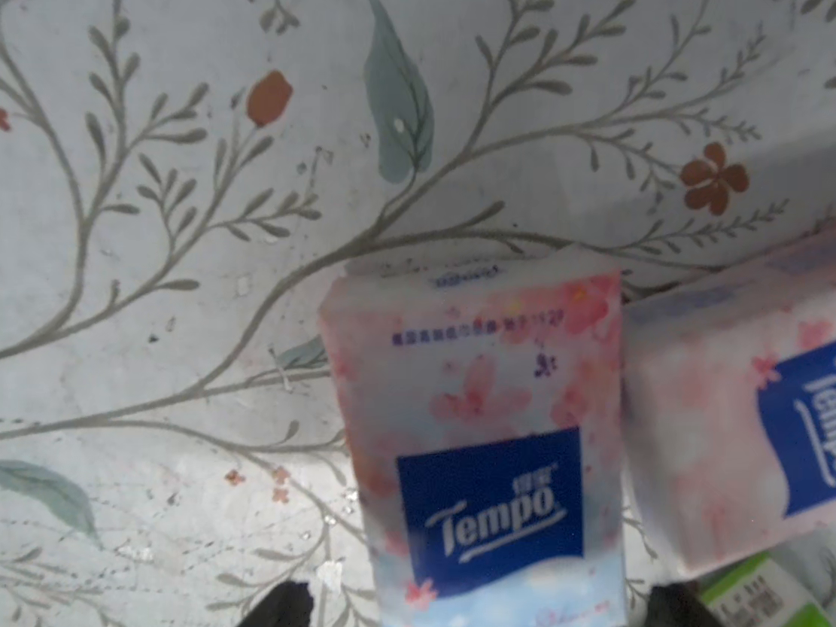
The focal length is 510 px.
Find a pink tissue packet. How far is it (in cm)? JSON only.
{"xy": [471, 353], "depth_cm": 9.0}
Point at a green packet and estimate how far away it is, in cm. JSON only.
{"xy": [757, 601], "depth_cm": 13.3}
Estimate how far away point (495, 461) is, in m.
0.096
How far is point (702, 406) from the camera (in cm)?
9.8
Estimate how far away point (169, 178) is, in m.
0.102
